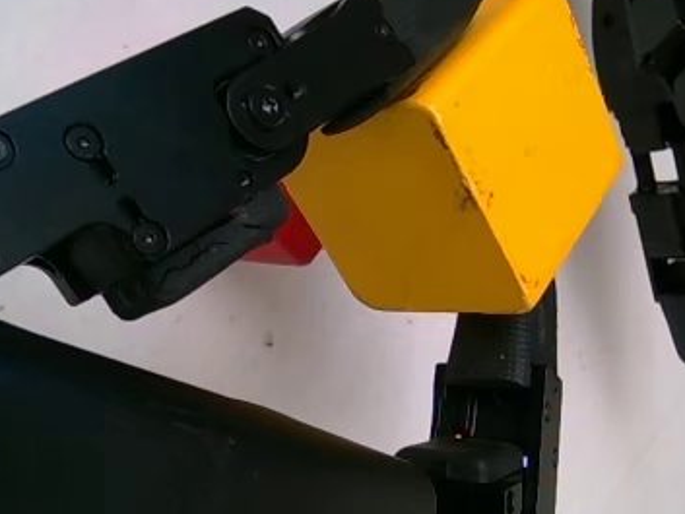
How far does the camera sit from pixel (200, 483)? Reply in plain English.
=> Pixel (200, 483) is at a depth of 0.066m.
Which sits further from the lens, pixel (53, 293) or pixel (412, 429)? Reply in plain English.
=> Comparing how far pixel (412, 429) and pixel (53, 293) are from the camera, the farther is pixel (412, 429).
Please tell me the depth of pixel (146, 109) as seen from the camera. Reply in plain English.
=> The camera is separated from pixel (146, 109) by 0.083m.
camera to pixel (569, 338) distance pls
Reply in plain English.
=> Relative to the camera, pixel (569, 338) sits at a depth of 0.408m.
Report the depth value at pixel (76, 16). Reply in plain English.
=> Relative to the camera, pixel (76, 16) sits at a depth of 0.219m.
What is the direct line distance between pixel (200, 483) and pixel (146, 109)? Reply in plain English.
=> Pixel (200, 483) and pixel (146, 109) sit about 0.040m from each other.
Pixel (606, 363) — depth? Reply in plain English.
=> The z-distance from the camera to pixel (606, 363) is 0.438m.
